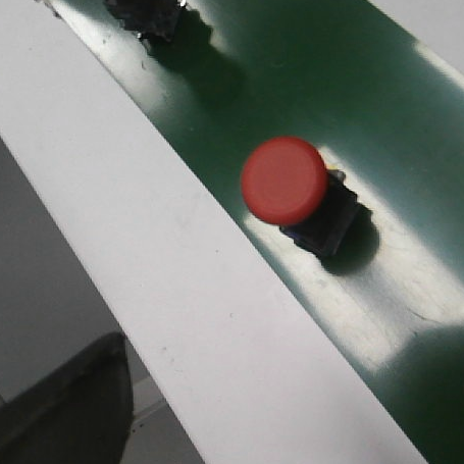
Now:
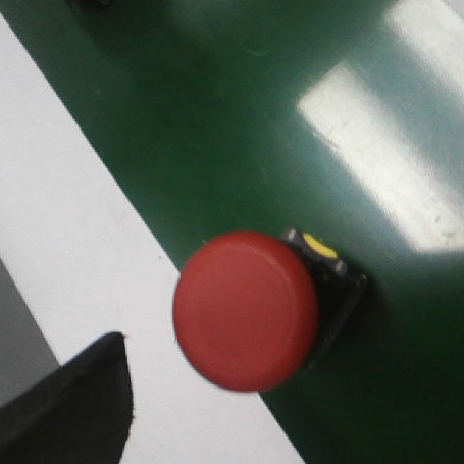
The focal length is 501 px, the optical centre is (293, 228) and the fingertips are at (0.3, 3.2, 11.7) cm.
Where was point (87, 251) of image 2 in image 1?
[156, 252]
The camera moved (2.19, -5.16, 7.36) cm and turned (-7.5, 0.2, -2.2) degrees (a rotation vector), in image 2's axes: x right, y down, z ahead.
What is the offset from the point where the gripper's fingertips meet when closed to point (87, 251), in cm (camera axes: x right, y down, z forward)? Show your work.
In image 1: (156, 252)
Lens distortion: small
With the camera's turn undone = (156, 252) rotated by (7.5, -0.2, 2.2) degrees = (154, 181)
Parallax in y = 181 - 251 = -70 px
Pixels from centre = 181 - 228 = -47 px
Depth = (focal length * move down - pixels from centre * move ahead) / parallax = (501 * (-5.16) - (-47) * 7.36) / (-70) = (-2585.16 - (-345.92)) / (-70) = -2239.24 / (-70) = 32.0 cm
Right of the camera = (x - centre x) * depth / focal length = (87 - 293) * 32.0 / 501 = -13.2 cm
Down from the camera = (y - centre y) * depth / focal length = (251 - 228) * 32.0 / 501 = 1.5 cm
From the fingertips = (right, down, depth) - fingertips = (-13.2, 1.5, 32.0) - (0.3, 3.2, 11.7) = (-13.5, -1.7, 20.3) cm
Is that point where the fingertips would close? no
